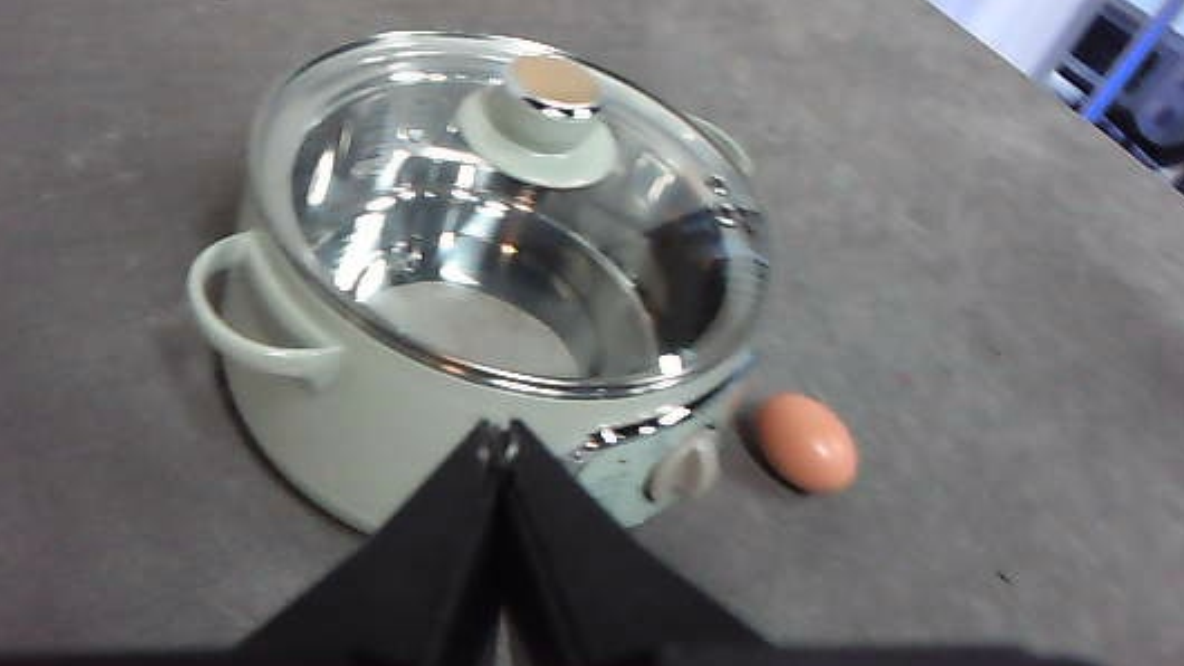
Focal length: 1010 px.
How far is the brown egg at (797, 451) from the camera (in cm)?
53.5
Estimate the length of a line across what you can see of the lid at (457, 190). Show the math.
Actual size ≈ 23.1 cm
Edge pixels: (266, 109), (753, 317)
Size in the image = √((753 - 266)² + (317 - 109)²) = 530 px
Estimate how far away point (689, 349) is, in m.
0.420
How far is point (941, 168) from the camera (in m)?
0.829
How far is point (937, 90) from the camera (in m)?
0.931
